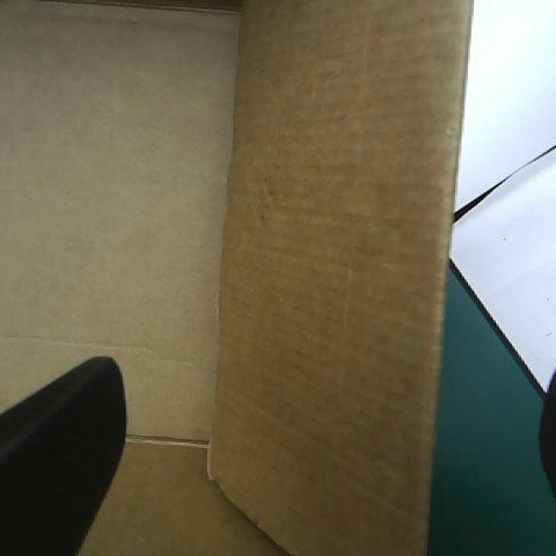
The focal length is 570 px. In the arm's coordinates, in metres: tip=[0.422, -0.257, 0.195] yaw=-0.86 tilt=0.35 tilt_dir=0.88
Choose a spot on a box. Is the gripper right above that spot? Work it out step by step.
Box: pixel (102, 150)
Where the gripper would land: (348, 319)
Gap right in the image ~ -0.105 m
Gap up in the image ~ 0.071 m
Image right, in the arm's axes = (cos(yaw), sin(yaw)) = (cos(-0.86), sin(-0.86)) = (0.652, -0.758)
Image up, in the arm's axes = (-sin(yaw), cos(yaw)) = (0.758, 0.652)
Move = gap right * image right + gap up * image up = -0.105 * (0.652, -0.758) + 0.071 * (0.758, 0.652) = (-0.015, 0.126) m
Target = tip + move = (0.422, -0.257) + (-0.015, 0.126) = (0.407, -0.131) m
Distance to move = sqrt((-0.015)**2 + 0.126**2) = 0.127 m
Lined up (within 0.02 m)? 0.127 >= 0.02, so no
